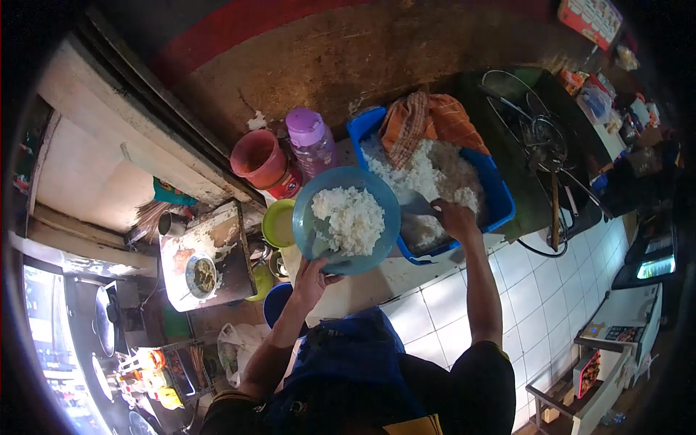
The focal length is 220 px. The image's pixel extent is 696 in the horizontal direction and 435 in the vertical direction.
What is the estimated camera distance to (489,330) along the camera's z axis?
324 millimetres

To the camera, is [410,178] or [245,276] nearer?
[410,178]

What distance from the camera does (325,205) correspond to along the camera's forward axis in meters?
0.445

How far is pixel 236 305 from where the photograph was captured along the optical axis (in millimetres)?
1482

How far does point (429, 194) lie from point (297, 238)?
15.49 inches

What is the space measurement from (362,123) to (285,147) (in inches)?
9.52

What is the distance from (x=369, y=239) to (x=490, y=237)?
4.163 ft

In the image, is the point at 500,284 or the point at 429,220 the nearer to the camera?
the point at 429,220

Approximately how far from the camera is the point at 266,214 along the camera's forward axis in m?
0.649

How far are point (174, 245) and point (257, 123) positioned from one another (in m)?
0.688

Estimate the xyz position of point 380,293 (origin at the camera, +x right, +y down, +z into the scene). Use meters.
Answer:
(0.085, 0.199, 0.619)

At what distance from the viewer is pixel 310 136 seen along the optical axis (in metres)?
0.471

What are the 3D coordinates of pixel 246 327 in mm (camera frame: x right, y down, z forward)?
(-732, 716, 1310)

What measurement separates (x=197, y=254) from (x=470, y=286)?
2.848 ft

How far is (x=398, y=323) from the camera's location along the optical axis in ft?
4.082

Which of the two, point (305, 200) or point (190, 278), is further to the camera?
point (190, 278)

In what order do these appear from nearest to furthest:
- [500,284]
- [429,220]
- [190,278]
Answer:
[429,220] → [190,278] → [500,284]

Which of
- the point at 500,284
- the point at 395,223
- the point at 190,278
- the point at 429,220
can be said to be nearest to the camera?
the point at 395,223

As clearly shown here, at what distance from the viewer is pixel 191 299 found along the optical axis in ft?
2.370

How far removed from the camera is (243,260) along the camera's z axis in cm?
69.1

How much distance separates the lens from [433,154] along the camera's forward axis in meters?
0.671

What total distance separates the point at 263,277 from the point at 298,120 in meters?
1.120

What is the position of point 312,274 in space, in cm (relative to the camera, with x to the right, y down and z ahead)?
(-7.5, 9.8, 42.0)
